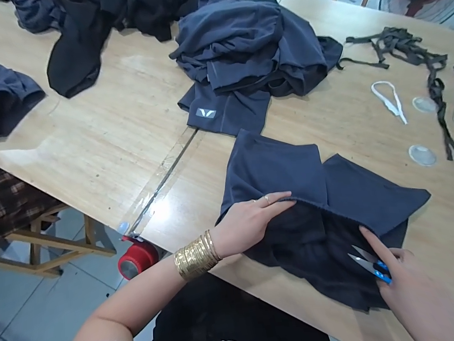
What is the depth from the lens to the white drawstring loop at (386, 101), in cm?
62.7
